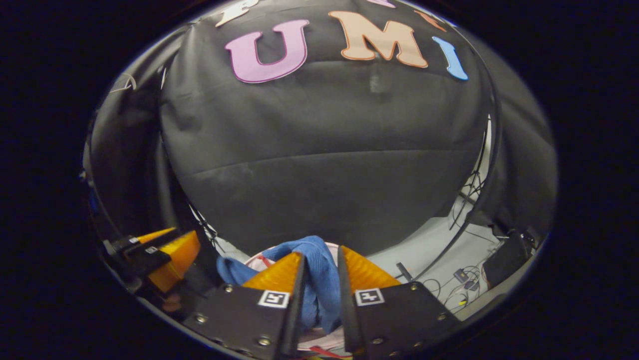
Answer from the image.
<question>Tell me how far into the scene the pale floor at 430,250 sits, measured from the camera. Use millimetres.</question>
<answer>~787 mm</answer>
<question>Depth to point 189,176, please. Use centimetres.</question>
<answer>~45.0 cm</answer>
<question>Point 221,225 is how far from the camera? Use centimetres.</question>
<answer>~57.8 cm</answer>
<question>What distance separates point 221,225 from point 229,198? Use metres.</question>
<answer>~0.177 m</answer>
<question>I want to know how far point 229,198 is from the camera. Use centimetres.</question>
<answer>~52.3 cm</answer>
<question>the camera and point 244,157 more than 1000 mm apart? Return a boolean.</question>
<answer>false</answer>
